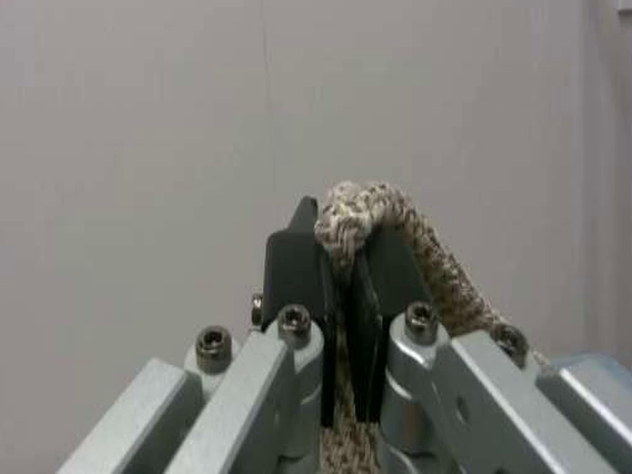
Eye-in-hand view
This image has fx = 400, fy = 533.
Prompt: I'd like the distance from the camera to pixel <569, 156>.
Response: About 0.848 metres.

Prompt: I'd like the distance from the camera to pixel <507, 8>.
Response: About 0.790 metres.

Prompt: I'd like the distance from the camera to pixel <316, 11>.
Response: About 0.686 metres.

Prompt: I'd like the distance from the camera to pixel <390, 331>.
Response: About 0.094 metres.

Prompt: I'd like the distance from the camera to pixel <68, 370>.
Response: About 0.636 metres.

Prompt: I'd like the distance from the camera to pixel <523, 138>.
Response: About 0.853 metres.

